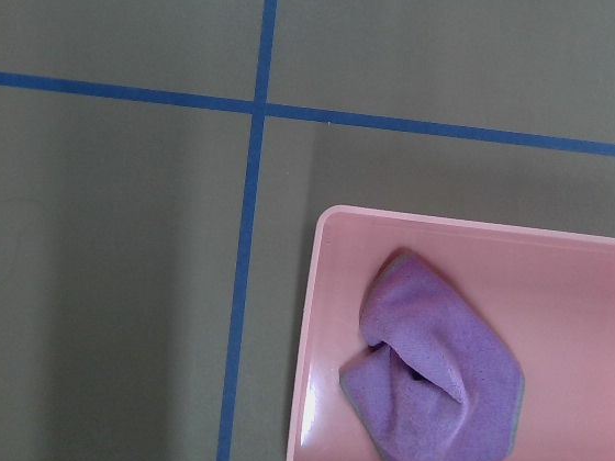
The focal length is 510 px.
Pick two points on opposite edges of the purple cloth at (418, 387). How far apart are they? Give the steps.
Physical size ≈ 12.2 cm
Edges: (370, 433), (484, 325)
Size in the image = √((484 - 370)² + (433 - 325)²) = 157 px
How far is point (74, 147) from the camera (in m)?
0.389
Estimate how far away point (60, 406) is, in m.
0.386
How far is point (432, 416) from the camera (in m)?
0.352
